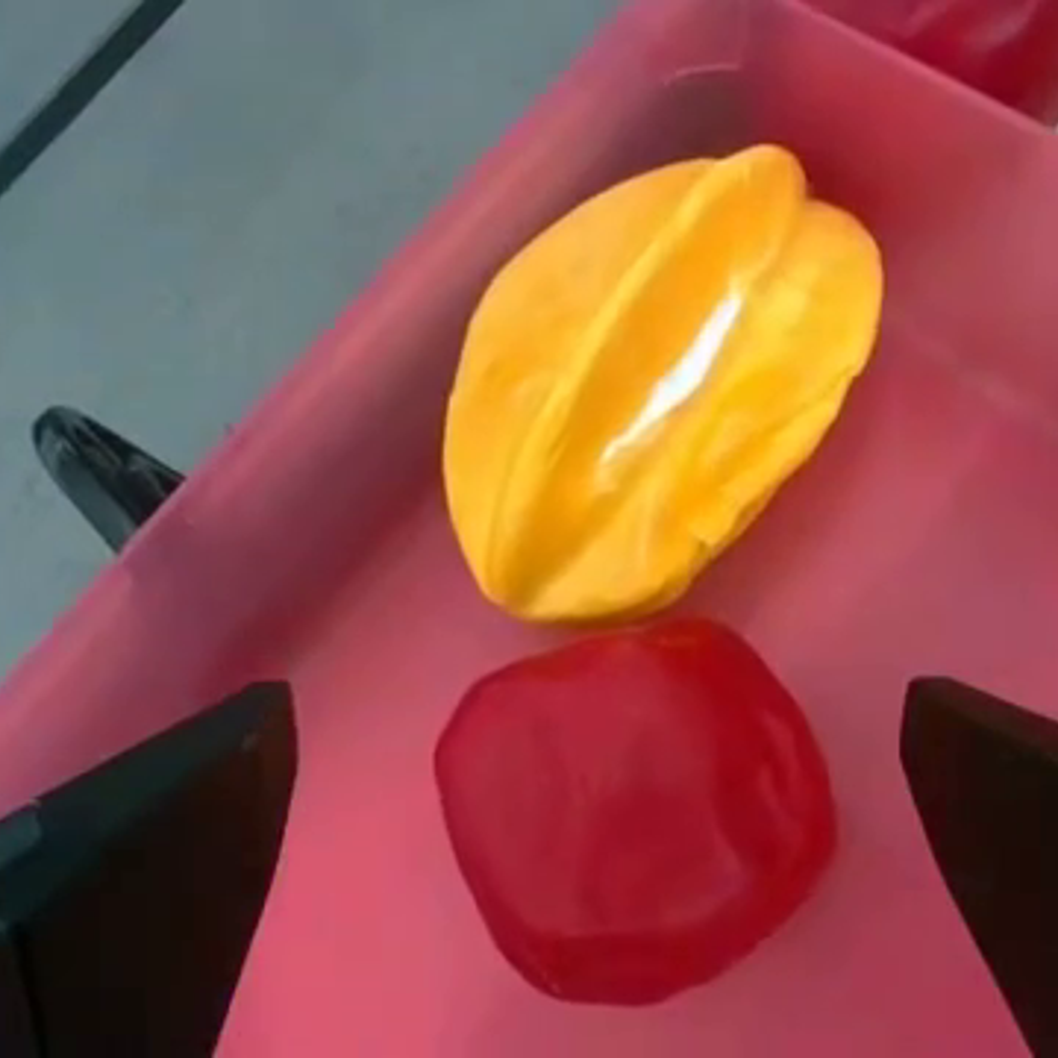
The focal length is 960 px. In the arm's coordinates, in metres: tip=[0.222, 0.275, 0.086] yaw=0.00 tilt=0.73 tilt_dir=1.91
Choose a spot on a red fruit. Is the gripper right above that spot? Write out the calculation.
Red fruit: pixel (636, 800)
Where the gripper would land: (664, 739)
Offset right in the picture: about -0.005 m
Offset up in the picture: about -0.009 m
Picture right, in the arm's axes = (cos(yaw), sin(yaw)) = (cos(0.00), sin(0.00)) = (1.000, 0.000)
Picture up, in the arm's axes = (-sin(yaw), cos(yaw)) = (0.000, 1.000)
Move = offset right * picture right + offset up * picture up = -0.005 * (1.000, 0.000) + (-0.009) * (0.000, 1.000) = (-0.005, -0.009) m
Target = tip + move = (0.222, 0.275) + (-0.005, -0.009) = (0.217, 0.266) m
Distance to move = sqrt((-0.005)^2 + (-0.009)^2) = 0.010 m
Lined up (within 0.02 m)? 0.010 < 0.02, so yes
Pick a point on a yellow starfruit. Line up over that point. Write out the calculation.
Yellow starfruit: pixel (662, 374)
Where the gripper would land: (664, 739)
Offset right in the picture: about 0.002 m
Offset up in the picture: about 0.062 m
Picture right, in the arm's axes = (cos(yaw), sin(yaw)) = (cos(0.00), sin(0.00)) = (1.000, 0.000)
Picture up, in the arm's axes = (-sin(yaw), cos(yaw)) = (0.000, 1.000)
Move = offset right * picture right + offset up * picture up = 0.002 * (1.000, 0.000) + 0.062 * (0.000, 1.000) = (0.002, 0.062) m
Target = tip + move = (0.222, 0.275) + (0.002, 0.062) = (0.224, 0.337) m
Distance to move = sqrt(0.002^2 + 0.062^2) = 0.062 m
Lined up to begin with (within 0.02 m)? 0.062 >= 0.02, so no
